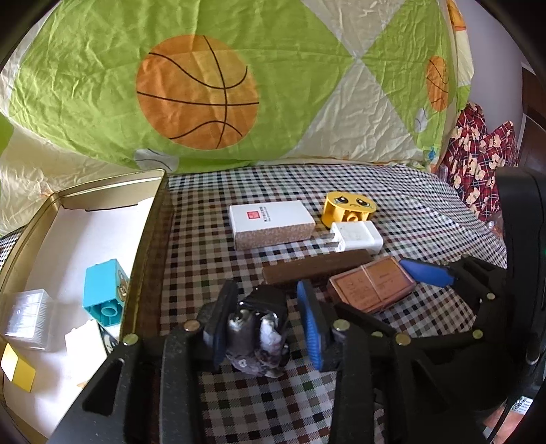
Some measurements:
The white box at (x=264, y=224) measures two inches across.
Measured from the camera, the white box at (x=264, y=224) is eight inches away.
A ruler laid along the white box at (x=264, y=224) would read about three inches.
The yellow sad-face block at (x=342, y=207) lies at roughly eight inches from the camera.
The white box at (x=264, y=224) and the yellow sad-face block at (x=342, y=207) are three inches apart.
